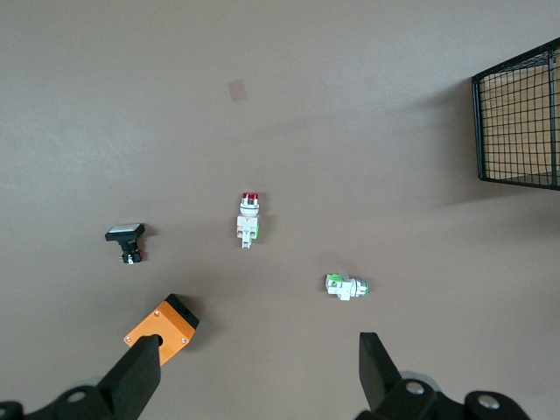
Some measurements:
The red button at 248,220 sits 508 millimeters from the camera.
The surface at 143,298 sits 570 millimeters from the camera.
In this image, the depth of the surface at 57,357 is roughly 592 millimeters.
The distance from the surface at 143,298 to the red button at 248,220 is 236 millimeters.
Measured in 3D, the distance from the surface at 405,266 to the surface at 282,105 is 322 millimeters.
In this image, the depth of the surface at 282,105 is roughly 510 millimeters.
